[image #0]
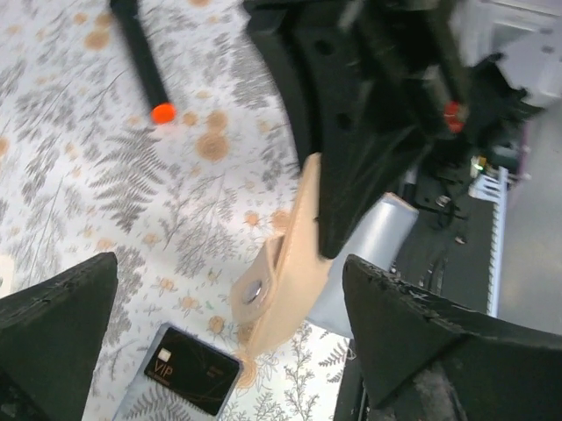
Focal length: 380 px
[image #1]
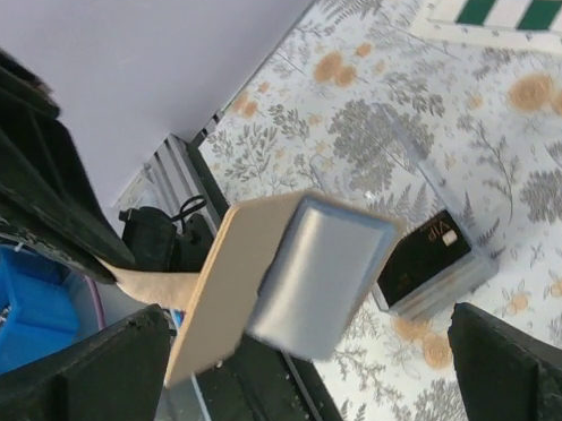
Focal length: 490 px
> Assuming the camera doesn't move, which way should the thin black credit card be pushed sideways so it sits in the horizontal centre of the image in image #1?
left
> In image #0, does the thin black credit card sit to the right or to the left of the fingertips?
left
